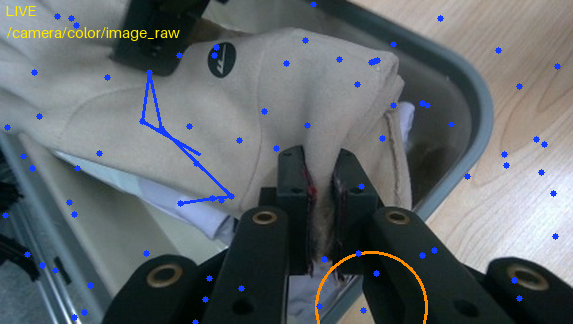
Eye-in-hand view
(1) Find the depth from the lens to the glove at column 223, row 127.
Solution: ~116 mm
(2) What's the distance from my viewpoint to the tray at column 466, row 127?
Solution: ~126 mm
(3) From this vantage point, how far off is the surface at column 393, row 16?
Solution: ~244 mm
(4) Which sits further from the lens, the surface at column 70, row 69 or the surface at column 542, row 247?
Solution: The surface at column 542, row 247
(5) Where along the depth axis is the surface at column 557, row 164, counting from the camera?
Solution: ~179 mm
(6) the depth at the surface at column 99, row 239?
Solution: ~169 mm
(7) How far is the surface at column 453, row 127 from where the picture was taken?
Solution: ~139 mm
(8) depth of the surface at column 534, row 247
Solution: ~169 mm
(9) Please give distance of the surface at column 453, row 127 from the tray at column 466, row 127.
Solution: ~13 mm
